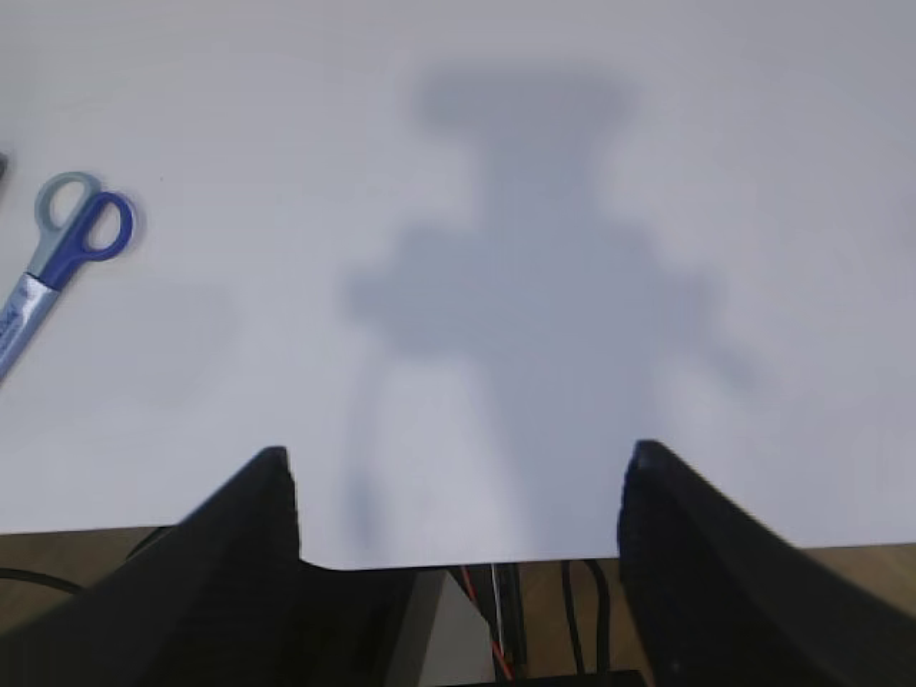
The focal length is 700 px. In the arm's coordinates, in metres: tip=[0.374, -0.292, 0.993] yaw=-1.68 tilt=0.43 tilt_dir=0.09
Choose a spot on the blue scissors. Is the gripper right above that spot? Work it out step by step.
Blue scissors: at (59, 259)
Going straight down, the gripper lands at: (486, 368)
Offset right in the image ≈ -0.206 m
Offset up in the image ≈ 0.053 m
Image right, in the arm's axes = (cos(yaw), sin(yaw)) = (cos(-1.68), sin(-1.68)) = (-0.109, -0.994)
Image up, in the arm's axes = (-sin(yaw), cos(yaw)) = (0.994, -0.109)
Move = offset right × image right + offset up × image up = -0.206 × (-0.109, -0.994) + 0.053 × (0.994, -0.109) = (0.075, 0.199) m
Goal = tip + move = (0.374, -0.292) + (0.075, 0.199) = (0.449, -0.093) m
Length of the move = √(0.075² + 0.199²) = 0.213 m
Lined up (within 0.02 m)? 0.213 ≥ 0.02, so no
